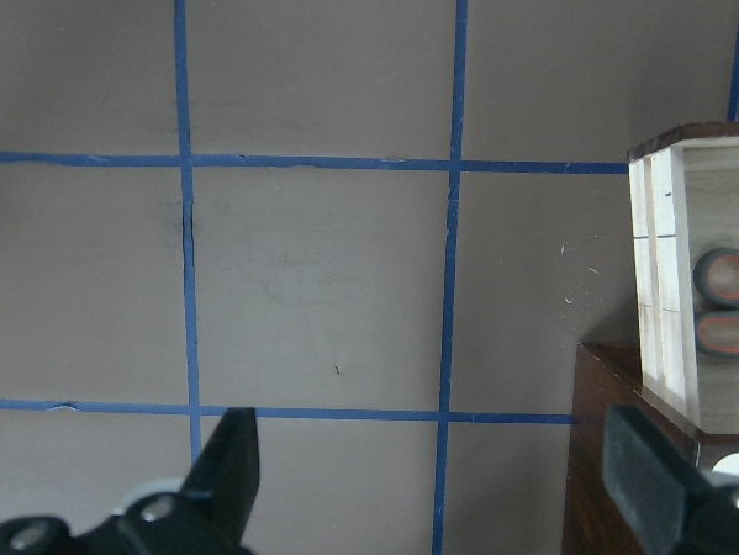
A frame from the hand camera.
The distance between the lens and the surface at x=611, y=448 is 13.4 cm.
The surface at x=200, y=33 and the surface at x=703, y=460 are 50.3 cm apart.
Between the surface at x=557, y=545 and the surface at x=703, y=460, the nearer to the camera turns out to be the surface at x=703, y=460.
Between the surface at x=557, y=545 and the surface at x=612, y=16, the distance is 49.3 cm.
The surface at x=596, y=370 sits 48.5 cm from the camera.
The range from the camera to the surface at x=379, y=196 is 51.2 cm.
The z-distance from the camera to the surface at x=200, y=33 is 49.8 cm.
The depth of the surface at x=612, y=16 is 48.6 cm.
